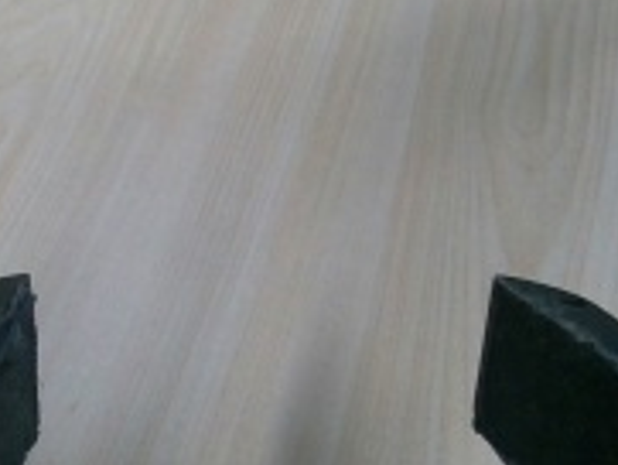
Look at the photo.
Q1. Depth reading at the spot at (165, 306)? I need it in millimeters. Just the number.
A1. 196

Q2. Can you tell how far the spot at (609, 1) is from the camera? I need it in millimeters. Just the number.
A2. 284

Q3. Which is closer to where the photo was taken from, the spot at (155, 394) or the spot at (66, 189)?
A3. spot at (155, 394)

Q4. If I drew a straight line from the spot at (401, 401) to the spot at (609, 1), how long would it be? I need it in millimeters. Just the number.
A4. 178

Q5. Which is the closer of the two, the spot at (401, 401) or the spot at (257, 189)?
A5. spot at (401, 401)

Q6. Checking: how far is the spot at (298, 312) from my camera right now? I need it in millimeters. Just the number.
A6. 197

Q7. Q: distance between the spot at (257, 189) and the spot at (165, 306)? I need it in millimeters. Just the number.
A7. 48

